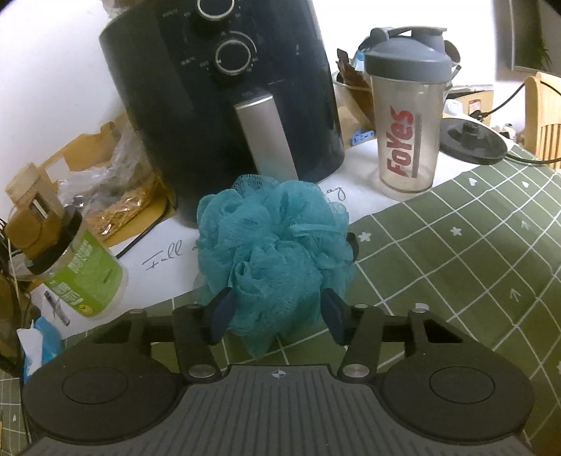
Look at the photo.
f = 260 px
camera depth of pixel (x=166, y=331): 8.2 centimetres
pixel (x=342, y=290) vs the shaker bottle seen at (x=406, y=119) farther: The shaker bottle seen at (x=406, y=119)
the dark air fryer seen at (x=224, y=94) distance to camera: 19.8 centimetres
camera range to pixel (x=200, y=192): 26.6 centimetres
the green jar seen at (x=83, y=274) z distance from camera: 22.1 centimetres
pixel (x=68, y=149) camera depth: 45.5 centimetres
camera-to-pixel (x=258, y=209) distance: 16.6 centimetres
distance from camera to pixel (x=484, y=220): 22.4 centimetres
